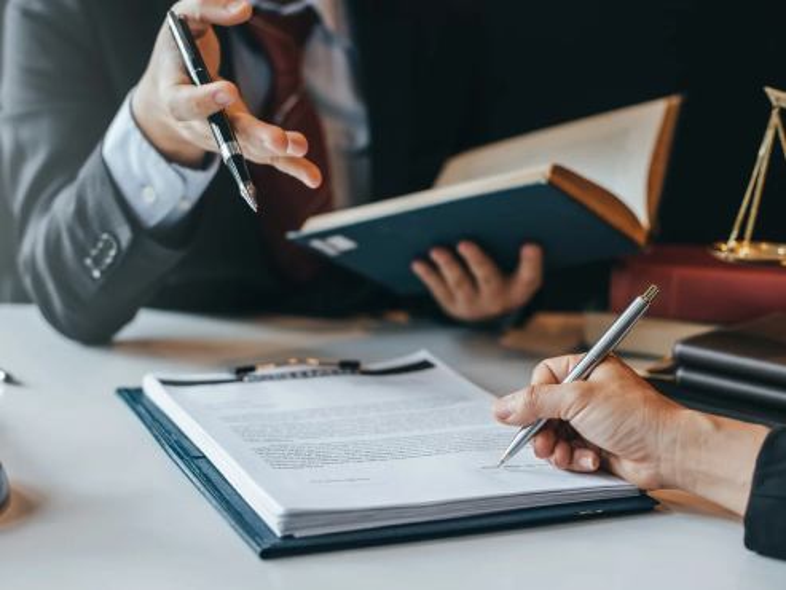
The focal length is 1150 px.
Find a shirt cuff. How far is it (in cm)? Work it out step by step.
Location: (152, 174)
Endpoints: (109, 128), (187, 212)
Apparent size = √((187 - 109)² + (212 - 128)²) = 115 px
True size ≈ 8.3 cm
Distance from the camera = focal length · true size / apparent size = 1150 · 8.3 / 115 = 83.0 cm
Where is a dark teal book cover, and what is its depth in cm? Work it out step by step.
Location: (479, 225)
Endpoints: (290, 238), (635, 241)
Apparent size = √((635 - 290)² + (241 - 238)²) = 345 px
True size ≈ 25.1 cm
Distance from the camera = focal length · true size / apparent size = 1150 · 25.1 / 345 = 83.7 cm
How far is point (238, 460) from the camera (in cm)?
60.2
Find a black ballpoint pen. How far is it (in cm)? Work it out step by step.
Location: (219, 117)
Endpoints: (171, 11), (255, 209)
Apparent size = √((255 - 171)² + (209 - 11)²) = 215 px
True size ≈ 12.5 cm
Distance from the camera = focal length · true size / apparent size = 1150 · 12.5 / 215 = 66.9 cm
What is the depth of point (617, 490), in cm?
60.9
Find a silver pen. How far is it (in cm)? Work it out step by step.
Location: (590, 362)
Endpoints: (498, 466), (657, 287)
Apparent size = √((657 - 498)² + (466 - 287)²) = 239 px
True size ≈ 12.7 cm
Distance from the camera = focal length · true size / apparent size = 1150 · 12.7 / 239 = 61.1 cm
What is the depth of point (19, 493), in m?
0.607
